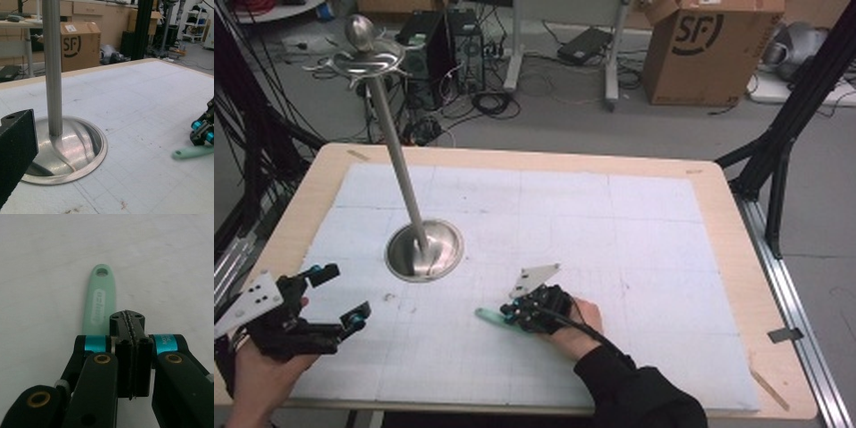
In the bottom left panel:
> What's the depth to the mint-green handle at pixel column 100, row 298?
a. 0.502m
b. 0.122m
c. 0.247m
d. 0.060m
b
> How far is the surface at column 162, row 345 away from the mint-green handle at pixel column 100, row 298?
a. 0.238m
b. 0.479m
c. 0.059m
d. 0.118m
c
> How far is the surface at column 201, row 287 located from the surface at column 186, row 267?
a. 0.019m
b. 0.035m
a
